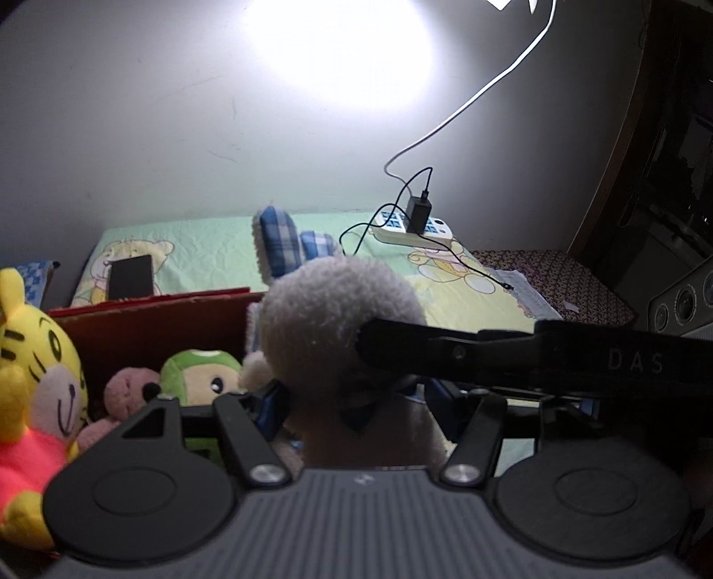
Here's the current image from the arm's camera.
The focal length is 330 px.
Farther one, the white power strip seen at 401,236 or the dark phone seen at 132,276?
the white power strip
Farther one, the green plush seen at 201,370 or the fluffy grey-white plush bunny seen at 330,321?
the green plush
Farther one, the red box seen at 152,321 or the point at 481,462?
the red box seen at 152,321
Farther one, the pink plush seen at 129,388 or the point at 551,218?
the point at 551,218
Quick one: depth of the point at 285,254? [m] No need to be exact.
0.16 m
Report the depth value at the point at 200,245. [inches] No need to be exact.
21 in
